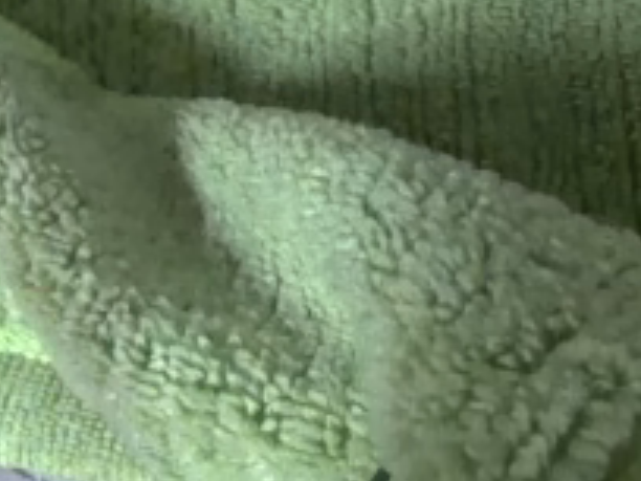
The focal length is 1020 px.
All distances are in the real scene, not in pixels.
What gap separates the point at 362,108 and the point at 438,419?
72mm

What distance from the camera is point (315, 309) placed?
0.362 ft

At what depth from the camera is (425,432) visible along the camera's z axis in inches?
3.41

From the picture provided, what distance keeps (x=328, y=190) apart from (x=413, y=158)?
0.011 m

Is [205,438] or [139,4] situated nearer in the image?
[205,438]

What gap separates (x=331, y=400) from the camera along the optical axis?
0.352 feet

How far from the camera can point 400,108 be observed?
14.7cm

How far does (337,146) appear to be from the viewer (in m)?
0.121

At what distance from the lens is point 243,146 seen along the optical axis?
0.413 ft

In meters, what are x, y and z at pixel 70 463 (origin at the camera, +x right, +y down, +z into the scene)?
(-0.033, 0.030, 0.147)

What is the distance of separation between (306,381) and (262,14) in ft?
0.215

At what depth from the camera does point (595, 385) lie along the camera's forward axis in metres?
0.081

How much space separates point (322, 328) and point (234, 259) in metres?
0.017

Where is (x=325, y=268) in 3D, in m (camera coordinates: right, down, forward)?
(0.001, 0.003, 0.109)

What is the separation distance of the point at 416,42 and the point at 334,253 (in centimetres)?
5.0

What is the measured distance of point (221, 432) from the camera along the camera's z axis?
11.4 cm

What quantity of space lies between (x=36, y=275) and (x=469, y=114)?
0.201 ft

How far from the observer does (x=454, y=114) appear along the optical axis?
5.70 inches

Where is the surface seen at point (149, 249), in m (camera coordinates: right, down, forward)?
(-0.020, 0.001, 0.124)
